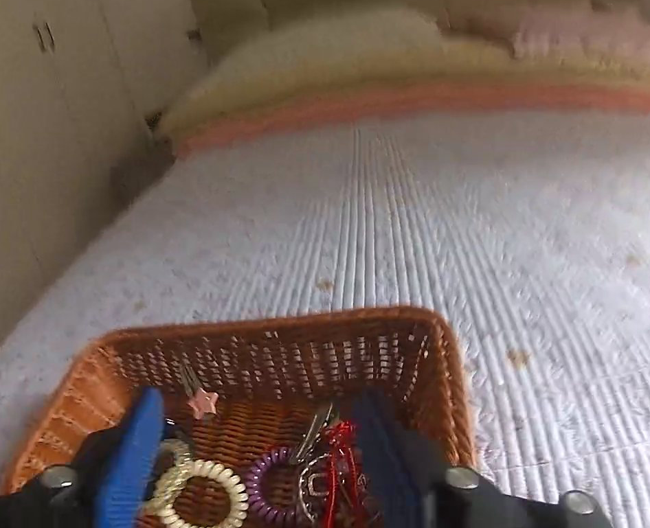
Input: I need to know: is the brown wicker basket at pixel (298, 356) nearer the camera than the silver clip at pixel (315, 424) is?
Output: No.
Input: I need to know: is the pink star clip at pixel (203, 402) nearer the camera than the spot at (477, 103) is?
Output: Yes.
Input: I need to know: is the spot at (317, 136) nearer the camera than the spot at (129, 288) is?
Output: No.
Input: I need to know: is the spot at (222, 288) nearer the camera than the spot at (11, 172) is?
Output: Yes.
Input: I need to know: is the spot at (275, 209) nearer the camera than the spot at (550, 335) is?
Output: No.
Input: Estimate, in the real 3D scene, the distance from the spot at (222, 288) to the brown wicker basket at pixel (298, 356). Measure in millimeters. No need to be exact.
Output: Approx. 205 millimeters.
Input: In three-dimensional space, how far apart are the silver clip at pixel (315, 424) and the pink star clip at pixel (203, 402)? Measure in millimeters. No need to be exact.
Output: Approx. 94 millimeters.
